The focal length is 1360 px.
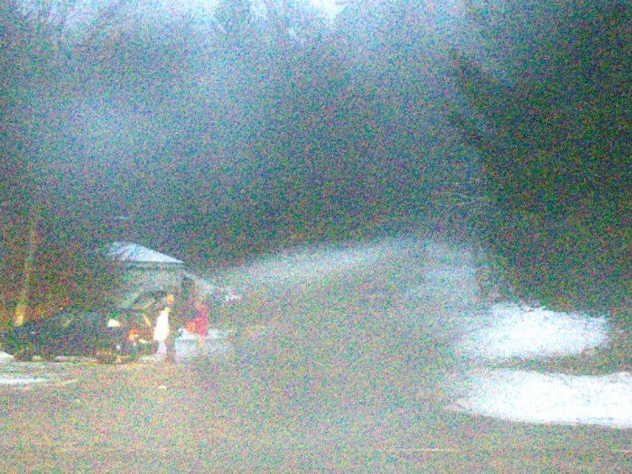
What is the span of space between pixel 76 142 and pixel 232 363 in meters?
8.81

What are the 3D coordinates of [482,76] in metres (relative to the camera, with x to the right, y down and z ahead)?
(4.81, -4.45, 40.27)

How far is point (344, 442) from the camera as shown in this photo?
15.2 metres

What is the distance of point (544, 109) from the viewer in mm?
38429

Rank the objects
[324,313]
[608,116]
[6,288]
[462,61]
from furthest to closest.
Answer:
1. [324,313]
2. [6,288]
3. [462,61]
4. [608,116]

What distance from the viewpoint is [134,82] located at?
134 feet

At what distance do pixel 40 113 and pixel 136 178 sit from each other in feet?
12.4

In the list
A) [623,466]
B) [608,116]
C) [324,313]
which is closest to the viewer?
[623,466]

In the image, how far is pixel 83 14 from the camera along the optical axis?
132 feet

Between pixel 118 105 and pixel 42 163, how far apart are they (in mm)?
2878

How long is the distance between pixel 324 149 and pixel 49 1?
27655mm

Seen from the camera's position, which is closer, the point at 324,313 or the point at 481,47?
the point at 481,47

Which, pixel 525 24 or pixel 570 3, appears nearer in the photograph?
pixel 525 24

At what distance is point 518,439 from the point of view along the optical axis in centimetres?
1635

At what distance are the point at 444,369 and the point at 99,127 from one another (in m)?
13.4

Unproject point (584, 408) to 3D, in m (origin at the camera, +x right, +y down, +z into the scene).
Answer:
(4.39, 2.70, 22.60)

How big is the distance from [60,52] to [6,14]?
395 centimetres

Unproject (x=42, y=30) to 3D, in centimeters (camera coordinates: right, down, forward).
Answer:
(-736, -530, 3626)

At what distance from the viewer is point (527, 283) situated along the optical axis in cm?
3730

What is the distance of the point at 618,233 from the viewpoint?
37.5 m

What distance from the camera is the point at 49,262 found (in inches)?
1635

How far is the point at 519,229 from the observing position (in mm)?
36281

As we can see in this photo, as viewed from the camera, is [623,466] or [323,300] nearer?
[623,466]
